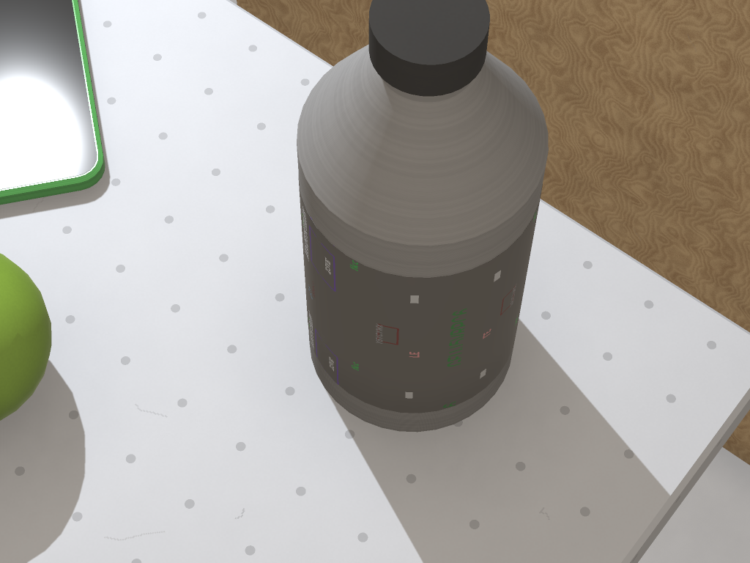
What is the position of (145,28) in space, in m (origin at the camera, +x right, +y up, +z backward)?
(-0.088, 0.097, -0.615)

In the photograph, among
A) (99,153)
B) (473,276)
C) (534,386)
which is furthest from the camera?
(99,153)

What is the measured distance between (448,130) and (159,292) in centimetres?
17.8

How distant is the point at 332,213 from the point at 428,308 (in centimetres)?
4.5

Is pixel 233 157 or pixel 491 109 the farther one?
pixel 233 157

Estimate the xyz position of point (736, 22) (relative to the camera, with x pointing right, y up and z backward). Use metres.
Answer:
(0.224, 0.160, -0.996)

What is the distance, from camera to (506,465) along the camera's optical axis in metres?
0.53

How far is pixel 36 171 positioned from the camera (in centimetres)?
57.3

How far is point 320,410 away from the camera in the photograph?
21.14 inches

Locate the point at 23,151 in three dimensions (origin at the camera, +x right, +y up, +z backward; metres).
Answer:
(-0.126, 0.047, -0.577)

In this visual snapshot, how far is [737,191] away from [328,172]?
74.1 centimetres

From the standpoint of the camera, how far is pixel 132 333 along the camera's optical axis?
0.55m

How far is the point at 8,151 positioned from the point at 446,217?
0.22 metres

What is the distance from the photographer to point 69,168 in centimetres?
57.4

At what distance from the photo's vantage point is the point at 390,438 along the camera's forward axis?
20.94 inches

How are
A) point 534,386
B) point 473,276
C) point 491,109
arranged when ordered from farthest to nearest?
point 534,386
point 473,276
point 491,109

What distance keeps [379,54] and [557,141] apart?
2.750ft

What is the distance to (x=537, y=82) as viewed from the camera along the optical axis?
1184 mm

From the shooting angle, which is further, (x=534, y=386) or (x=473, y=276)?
(x=534, y=386)

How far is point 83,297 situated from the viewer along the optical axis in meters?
0.56

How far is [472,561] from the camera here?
51.1 centimetres

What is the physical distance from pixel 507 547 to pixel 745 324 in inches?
30.17
